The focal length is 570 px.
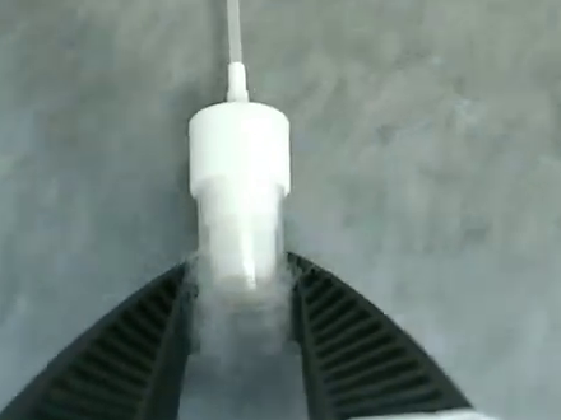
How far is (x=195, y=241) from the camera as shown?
0.127 metres

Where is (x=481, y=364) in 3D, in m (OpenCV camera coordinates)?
(0.040, 0.031, 0.119)

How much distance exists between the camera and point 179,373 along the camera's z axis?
0.358 feet

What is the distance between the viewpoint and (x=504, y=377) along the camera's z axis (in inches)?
4.64

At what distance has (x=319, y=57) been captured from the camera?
5.56 inches

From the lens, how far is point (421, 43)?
142mm

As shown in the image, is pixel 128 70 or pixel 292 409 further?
pixel 128 70

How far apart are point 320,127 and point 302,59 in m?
0.019

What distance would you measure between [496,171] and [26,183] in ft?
0.353

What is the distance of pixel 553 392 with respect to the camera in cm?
11.7

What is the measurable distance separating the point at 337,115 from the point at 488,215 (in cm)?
4.0

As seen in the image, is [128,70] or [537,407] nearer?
[537,407]

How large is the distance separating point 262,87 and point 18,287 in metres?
0.073

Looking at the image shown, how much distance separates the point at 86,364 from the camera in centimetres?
9.6

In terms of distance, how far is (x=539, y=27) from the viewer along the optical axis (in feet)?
0.467

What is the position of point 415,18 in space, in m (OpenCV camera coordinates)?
(0.033, -0.048, 0.144)

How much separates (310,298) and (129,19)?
0.087 m

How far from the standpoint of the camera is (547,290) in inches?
4.83

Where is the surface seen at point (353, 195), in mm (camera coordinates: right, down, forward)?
(16, -3, 130)

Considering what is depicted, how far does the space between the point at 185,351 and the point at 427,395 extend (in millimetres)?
46
